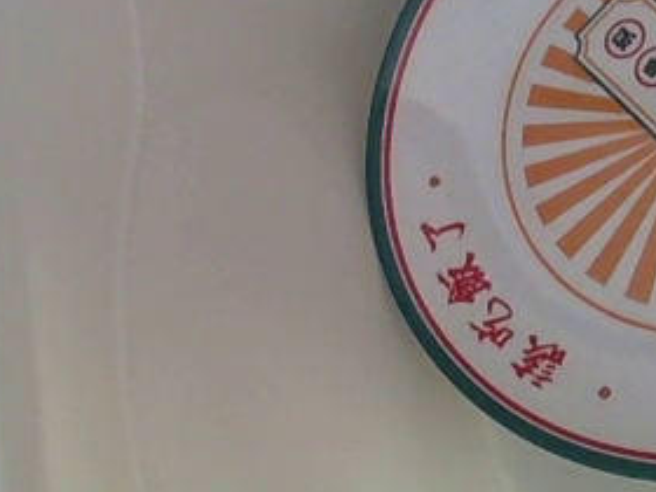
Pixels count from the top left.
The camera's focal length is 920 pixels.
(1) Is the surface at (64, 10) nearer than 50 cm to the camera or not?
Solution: yes
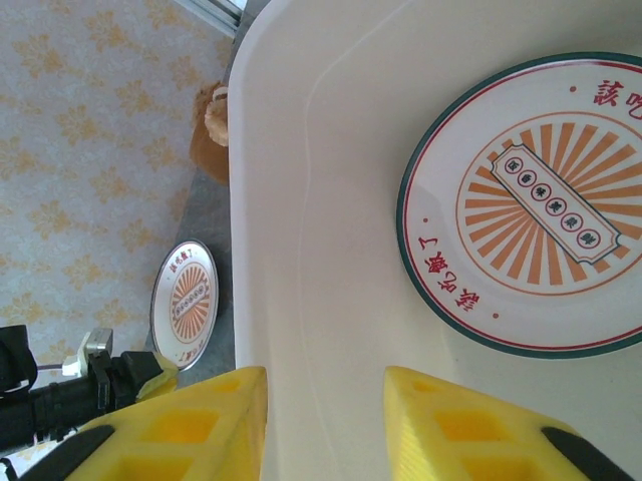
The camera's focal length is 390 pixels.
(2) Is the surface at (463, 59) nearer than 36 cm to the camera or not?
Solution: yes
